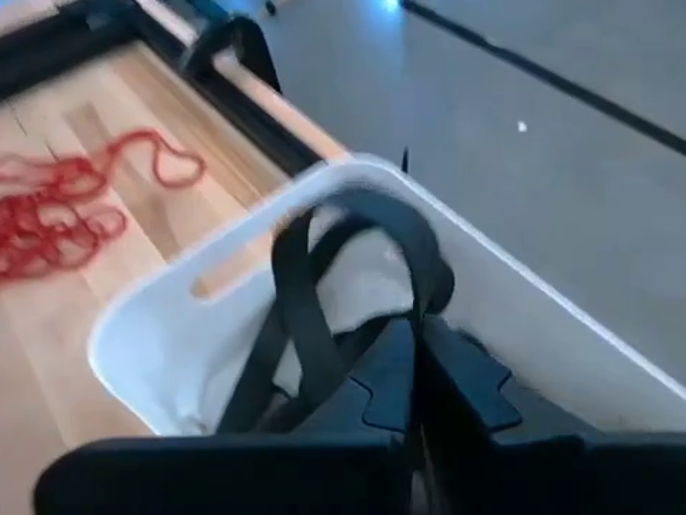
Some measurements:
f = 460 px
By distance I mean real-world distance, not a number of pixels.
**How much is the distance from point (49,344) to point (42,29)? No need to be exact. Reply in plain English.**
As the crow flies, point (49,344) to point (42,29) is 13 inches.

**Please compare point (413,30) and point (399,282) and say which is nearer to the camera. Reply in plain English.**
The nearer to the camera, of point (413,30) and point (399,282), is point (399,282).

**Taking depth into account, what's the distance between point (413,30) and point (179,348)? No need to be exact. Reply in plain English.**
The Euclidean distance from point (413,30) to point (179,348) measures 82 inches.

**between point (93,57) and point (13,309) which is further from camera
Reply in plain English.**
Measured from the camera, the farther of point (93,57) and point (13,309) is point (93,57).

